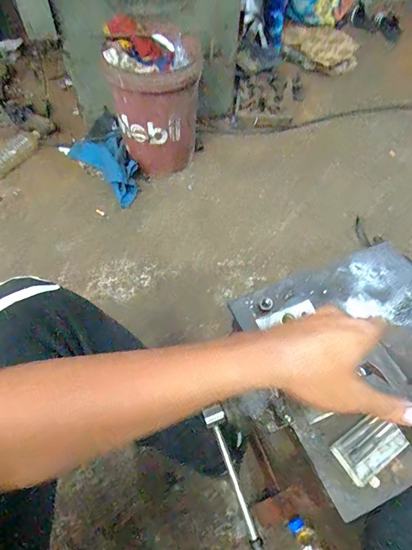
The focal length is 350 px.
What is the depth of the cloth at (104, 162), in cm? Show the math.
Endpoints: (76, 141), (136, 198)
Real size ≈ 29.4 cm
Size in the image = √((136 - 76)² + (198 - 141)²) = 83 px
Depth = focal length · real size / size in the image = 350 · 29.4 / 83 = 124.0 cm
